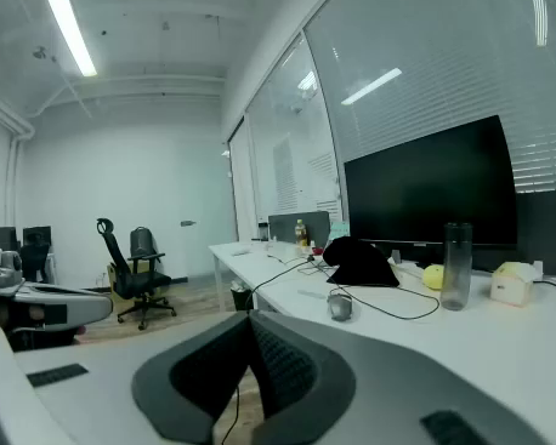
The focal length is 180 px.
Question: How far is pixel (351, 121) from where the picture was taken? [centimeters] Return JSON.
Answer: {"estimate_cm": 92.2}

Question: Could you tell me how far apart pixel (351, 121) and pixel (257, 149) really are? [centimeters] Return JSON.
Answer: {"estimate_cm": 129.2}

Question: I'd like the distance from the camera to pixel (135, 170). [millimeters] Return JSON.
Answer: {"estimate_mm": 2369}

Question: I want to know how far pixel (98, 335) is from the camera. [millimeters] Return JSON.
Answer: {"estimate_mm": 1105}

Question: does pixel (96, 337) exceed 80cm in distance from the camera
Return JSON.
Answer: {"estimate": true}

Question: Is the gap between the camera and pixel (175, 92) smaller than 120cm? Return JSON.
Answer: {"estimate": false}

